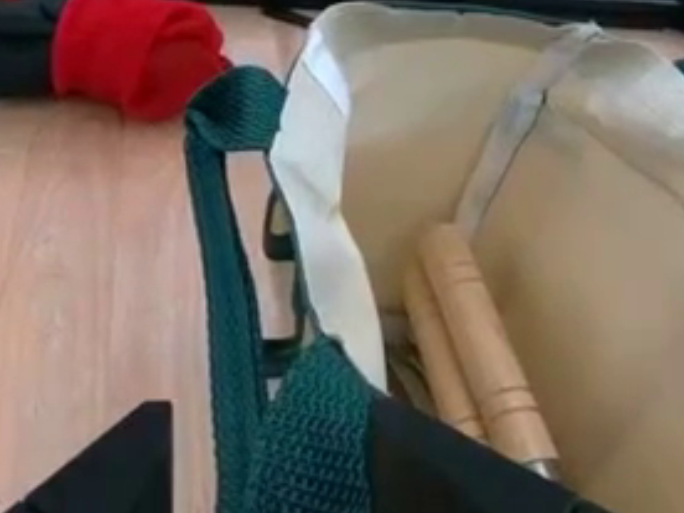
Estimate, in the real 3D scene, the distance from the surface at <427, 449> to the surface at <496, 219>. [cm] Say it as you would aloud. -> twenty-one centimetres
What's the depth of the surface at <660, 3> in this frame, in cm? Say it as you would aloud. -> sixty-two centimetres
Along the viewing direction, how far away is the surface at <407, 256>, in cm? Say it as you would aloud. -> thirty-one centimetres
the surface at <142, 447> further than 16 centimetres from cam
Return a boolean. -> false
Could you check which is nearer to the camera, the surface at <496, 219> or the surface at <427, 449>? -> the surface at <427, 449>
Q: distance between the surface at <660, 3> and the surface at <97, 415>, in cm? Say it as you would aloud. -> fifty-one centimetres
